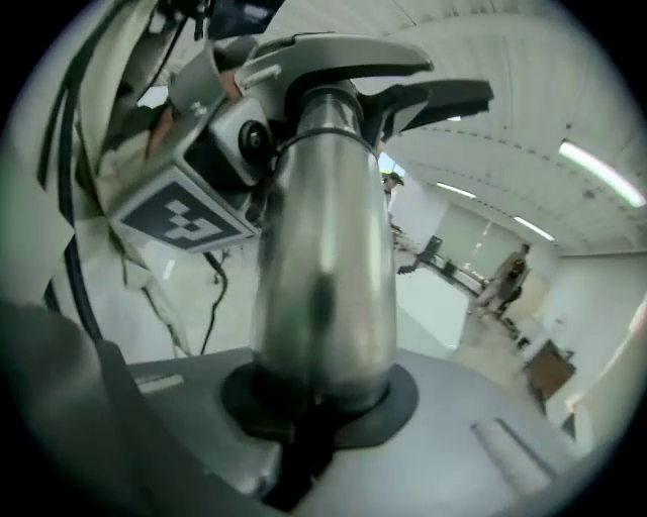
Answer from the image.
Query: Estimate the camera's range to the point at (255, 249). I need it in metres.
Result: 2.01
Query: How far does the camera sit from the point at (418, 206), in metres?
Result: 5.28
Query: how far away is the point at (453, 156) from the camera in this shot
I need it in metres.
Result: 2.30
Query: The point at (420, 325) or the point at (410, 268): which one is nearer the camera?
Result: point at (420, 325)
